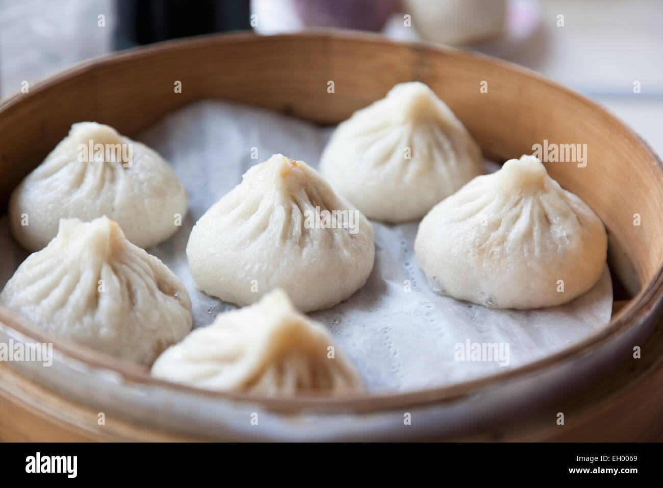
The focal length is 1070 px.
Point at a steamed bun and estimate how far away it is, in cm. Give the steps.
Position in the image: (261, 355)
Opposite edges: (163, 352), (351, 362)
Size in pixels = √((351 - 163)² + (362 - 352)²) = 188 px
True size ≈ 5.3 cm
Depth = focal length · true size / size in pixels = 1070 · 5.3 / 188 = 30.2 cm
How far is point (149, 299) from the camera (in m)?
0.350
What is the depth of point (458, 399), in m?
0.285
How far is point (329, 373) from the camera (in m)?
0.307
